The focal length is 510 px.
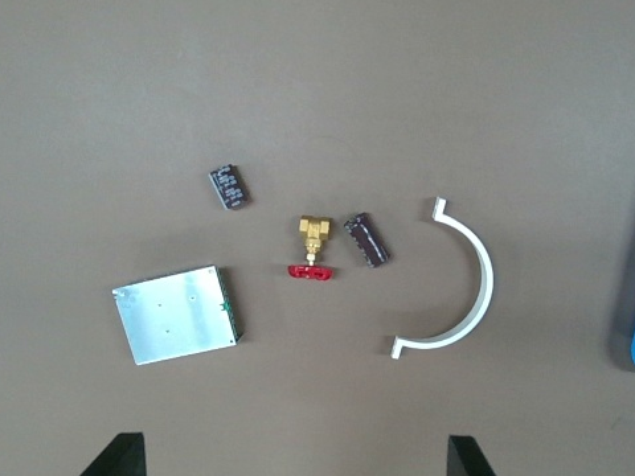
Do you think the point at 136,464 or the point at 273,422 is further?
the point at 273,422

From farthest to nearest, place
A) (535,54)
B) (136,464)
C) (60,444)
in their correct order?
(60,444) → (535,54) → (136,464)

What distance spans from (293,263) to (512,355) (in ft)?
0.964

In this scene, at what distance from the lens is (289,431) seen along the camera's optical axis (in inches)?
25.78

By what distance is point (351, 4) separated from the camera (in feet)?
1.915

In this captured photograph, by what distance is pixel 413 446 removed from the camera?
0.645 metres

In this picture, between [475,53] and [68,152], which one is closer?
[475,53]

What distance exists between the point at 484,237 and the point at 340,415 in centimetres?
28.8

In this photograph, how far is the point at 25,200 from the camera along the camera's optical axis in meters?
0.640

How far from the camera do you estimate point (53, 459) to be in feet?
2.244

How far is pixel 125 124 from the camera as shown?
620 millimetres

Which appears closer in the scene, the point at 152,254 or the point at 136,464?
the point at 136,464

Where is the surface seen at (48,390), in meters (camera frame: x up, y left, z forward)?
(-0.203, 0.357, 0.671)

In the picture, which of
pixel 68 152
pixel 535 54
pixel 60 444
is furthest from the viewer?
pixel 60 444

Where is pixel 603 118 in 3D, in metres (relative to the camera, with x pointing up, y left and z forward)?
(0.135, -0.324, 0.578)

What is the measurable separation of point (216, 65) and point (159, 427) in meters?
0.463

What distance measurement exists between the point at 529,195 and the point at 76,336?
1.935 feet

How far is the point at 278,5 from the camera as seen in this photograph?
58.9 centimetres

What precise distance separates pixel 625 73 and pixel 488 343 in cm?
34.3

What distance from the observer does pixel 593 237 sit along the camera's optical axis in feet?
1.952

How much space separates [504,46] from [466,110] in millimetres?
79

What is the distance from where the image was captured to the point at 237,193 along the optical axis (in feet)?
2.003

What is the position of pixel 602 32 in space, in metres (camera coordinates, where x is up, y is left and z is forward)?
(0.226, -0.313, 0.567)
